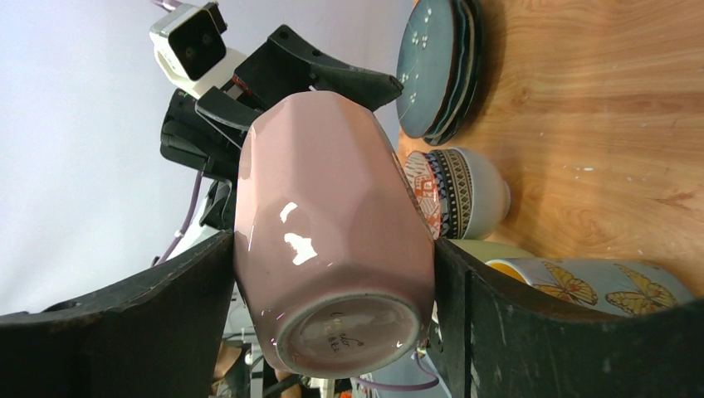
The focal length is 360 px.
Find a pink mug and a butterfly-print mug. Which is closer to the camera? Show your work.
Pink mug: at (335, 274), depth ≈ 10.0 cm
Butterfly-print mug: at (624, 288), depth ≈ 21.1 cm
Compare the depths: 10.0 < 21.1
Closer to the camera: pink mug
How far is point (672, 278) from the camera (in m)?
0.225
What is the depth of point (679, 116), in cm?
23.4
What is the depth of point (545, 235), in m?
0.348
